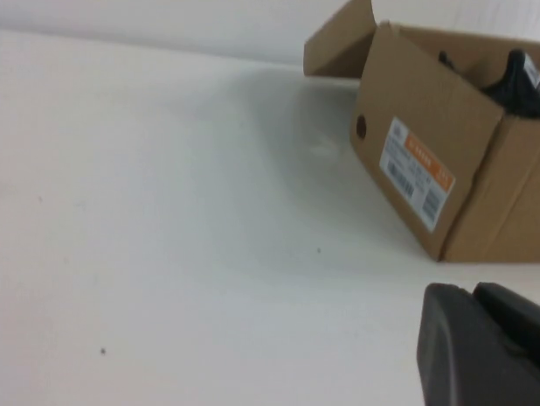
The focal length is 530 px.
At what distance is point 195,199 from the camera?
1.365ft

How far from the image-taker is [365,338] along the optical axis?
317 mm

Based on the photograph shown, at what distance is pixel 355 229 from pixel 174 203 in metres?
0.143

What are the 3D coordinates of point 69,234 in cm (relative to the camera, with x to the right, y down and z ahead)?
(-13.4, 2.1, 35.4)

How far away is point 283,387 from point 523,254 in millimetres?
234

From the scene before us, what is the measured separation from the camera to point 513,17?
774 mm

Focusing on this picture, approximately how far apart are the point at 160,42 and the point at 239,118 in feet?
0.757

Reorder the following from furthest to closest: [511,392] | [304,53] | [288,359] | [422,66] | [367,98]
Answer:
[304,53], [367,98], [422,66], [288,359], [511,392]

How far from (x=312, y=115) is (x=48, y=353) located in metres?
0.409

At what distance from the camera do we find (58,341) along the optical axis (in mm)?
277

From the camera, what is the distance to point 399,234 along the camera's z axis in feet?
1.381

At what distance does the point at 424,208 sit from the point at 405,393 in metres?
0.162

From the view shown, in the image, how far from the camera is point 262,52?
0.751 metres

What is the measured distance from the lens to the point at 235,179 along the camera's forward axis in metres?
0.453

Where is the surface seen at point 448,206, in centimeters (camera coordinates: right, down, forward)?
(12.6, 0.2, 37.7)

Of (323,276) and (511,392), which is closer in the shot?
(511,392)

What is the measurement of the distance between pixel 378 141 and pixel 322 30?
210mm

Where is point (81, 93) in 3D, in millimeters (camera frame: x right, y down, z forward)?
(-193, -112, 548)

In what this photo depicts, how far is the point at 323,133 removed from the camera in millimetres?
566

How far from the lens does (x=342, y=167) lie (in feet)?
1.660

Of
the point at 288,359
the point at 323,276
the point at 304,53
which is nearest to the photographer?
the point at 288,359

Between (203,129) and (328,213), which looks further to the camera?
(203,129)

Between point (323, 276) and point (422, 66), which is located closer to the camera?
point (323, 276)
